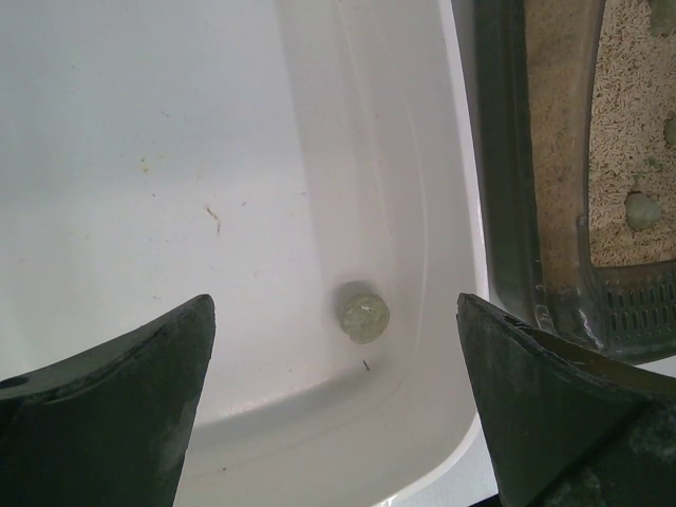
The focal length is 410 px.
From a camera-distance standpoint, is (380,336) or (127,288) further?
(380,336)

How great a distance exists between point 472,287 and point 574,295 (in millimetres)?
72

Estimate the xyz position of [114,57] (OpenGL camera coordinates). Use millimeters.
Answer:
(-130, 113, -233)

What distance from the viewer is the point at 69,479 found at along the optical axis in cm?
7.2

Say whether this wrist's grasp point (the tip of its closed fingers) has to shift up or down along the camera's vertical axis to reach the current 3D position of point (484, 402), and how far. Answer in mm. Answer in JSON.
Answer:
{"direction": "down", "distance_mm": 26}

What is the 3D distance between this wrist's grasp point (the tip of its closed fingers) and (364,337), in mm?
142

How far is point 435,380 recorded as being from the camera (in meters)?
0.27

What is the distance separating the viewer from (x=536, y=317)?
267mm

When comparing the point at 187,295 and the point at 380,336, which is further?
the point at 380,336

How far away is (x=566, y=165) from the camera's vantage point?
240mm

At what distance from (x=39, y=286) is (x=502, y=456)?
9.72 inches

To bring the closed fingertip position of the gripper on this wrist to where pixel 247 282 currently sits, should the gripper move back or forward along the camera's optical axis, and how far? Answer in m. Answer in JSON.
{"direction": "forward", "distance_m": 0.116}

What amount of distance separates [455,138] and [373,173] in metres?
0.08

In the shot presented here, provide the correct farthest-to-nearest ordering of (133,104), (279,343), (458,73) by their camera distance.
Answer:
(279,343) > (133,104) > (458,73)

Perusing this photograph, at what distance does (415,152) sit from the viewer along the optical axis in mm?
258

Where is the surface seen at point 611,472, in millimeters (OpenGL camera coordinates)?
(44, -36, -67)

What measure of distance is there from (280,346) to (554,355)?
0.686 feet

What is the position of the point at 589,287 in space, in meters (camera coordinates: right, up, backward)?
(0.153, -0.021, -0.251)

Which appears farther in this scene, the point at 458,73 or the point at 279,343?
the point at 279,343

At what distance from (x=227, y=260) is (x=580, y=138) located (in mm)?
223

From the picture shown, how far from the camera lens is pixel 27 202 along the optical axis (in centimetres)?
22.4

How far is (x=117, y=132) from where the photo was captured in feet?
0.77

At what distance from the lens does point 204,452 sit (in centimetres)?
26.1

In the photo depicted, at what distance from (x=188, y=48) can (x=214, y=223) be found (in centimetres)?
10.6

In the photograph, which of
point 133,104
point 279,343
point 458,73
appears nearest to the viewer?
point 458,73

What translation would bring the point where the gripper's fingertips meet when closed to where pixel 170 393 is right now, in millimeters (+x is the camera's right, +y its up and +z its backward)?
(-44, -19, 38)

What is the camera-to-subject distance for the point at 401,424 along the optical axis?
268 mm
